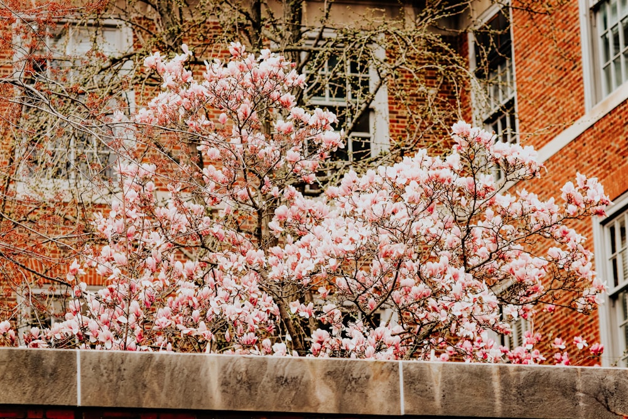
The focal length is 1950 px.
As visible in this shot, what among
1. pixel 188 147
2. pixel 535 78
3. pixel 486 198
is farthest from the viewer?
pixel 535 78

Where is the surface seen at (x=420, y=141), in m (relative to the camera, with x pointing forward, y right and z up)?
(26.59, 1.45, 0.92)

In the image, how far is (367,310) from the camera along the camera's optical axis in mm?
18846

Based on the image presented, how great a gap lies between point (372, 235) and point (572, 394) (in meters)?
6.39

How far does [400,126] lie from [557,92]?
439cm

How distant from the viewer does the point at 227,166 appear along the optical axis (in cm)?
1901

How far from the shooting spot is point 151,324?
19644 mm

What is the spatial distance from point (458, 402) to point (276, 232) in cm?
762

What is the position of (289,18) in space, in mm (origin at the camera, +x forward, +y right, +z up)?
(24363, -309, 2380)

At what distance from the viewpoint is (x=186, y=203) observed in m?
22.9

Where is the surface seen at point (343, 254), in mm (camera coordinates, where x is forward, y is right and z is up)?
(17636, 269, -402)

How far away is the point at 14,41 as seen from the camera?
2202 cm

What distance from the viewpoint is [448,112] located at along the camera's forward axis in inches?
959

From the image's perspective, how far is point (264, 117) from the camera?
22.9 metres

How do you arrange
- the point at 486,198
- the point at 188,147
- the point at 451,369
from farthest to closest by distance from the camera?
the point at 188,147
the point at 486,198
the point at 451,369

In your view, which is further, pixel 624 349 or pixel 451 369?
pixel 624 349

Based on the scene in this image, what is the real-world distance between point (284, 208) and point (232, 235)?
3.57 ft

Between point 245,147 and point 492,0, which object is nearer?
point 245,147

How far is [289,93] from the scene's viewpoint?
20.3 m

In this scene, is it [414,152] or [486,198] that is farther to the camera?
[414,152]

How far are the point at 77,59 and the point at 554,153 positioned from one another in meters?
7.42

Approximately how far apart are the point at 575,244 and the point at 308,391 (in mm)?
8532

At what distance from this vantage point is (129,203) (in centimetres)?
1949
